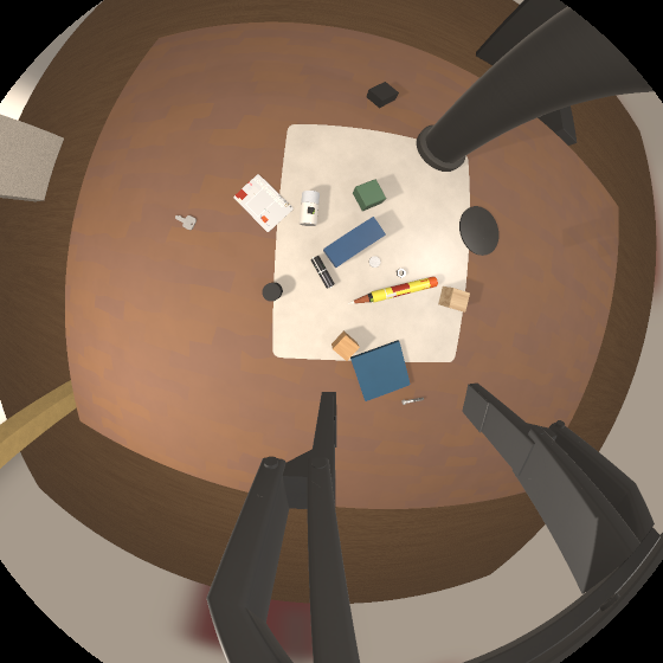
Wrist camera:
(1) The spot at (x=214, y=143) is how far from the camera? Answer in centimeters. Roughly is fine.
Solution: 31 cm
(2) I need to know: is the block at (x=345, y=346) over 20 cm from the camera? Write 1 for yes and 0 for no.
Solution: 1
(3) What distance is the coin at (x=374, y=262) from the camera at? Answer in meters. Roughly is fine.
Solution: 0.37 m
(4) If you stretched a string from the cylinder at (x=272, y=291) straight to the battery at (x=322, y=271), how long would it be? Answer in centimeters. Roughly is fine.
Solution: 8 cm
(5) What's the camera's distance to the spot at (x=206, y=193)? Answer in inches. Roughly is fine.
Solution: 13 in
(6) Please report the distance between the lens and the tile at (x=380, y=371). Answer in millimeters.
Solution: 405 mm
